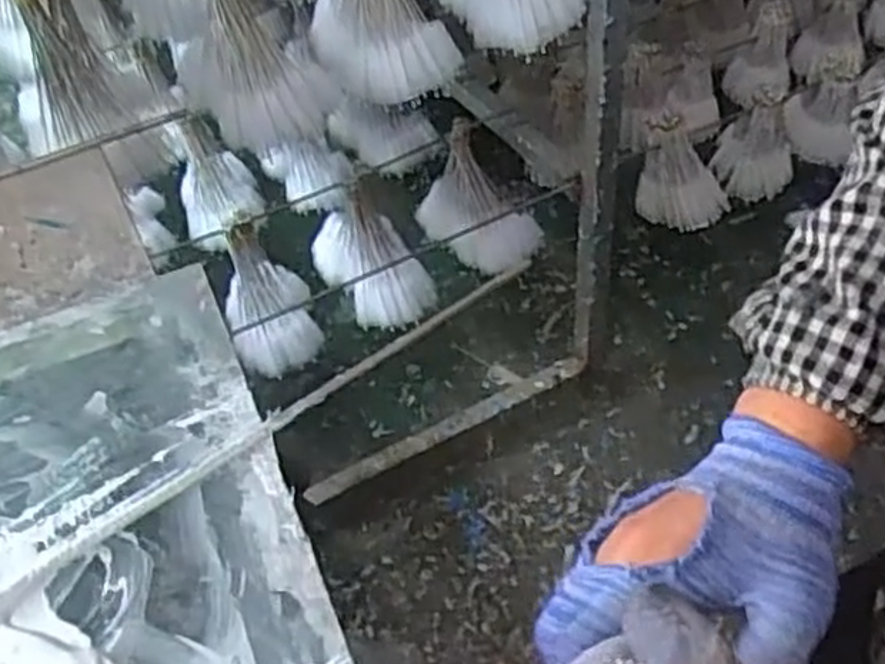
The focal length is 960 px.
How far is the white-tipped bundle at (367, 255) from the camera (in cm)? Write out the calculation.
Opposite edges: (330, 213), (416, 324)
Actual span ≈ 18.3 cm
Span in the image = √((416 − 330)² + (324 − 213)²) = 140 px
Distance = focal length × actual span / span in the image = 960 × 18.3 / 140 = 125.5 cm
